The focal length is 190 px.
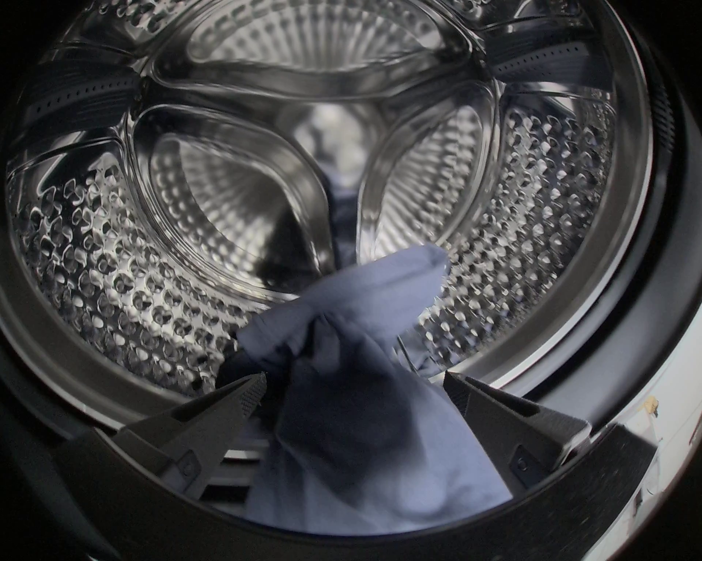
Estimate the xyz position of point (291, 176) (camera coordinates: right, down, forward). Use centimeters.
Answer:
(-6.6, -11.6, 19.3)

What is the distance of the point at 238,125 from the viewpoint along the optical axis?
0.15 m

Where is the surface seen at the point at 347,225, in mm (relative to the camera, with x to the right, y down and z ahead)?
(-3, -68, 232)

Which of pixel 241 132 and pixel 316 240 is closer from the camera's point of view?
pixel 241 132

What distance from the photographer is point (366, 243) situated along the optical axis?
25.0 centimetres

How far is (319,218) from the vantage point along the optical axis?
0.23m

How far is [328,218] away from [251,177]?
0.343ft

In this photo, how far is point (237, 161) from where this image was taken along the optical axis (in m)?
0.17

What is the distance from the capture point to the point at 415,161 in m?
0.20

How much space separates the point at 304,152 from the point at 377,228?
12.9cm

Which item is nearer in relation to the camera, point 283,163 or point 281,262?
point 283,163

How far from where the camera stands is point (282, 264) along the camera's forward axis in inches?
10.74

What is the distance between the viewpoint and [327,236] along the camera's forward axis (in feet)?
0.78

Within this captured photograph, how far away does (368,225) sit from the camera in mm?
237

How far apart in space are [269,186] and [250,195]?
0.089ft

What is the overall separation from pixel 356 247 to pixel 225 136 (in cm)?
20.8

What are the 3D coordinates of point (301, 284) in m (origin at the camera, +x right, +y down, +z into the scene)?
(-0.076, 0.008, 0.292)

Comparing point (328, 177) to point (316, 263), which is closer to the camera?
point (328, 177)

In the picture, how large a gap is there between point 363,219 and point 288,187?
98 millimetres

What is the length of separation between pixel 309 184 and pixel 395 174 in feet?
0.34

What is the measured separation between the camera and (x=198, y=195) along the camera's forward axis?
181 mm
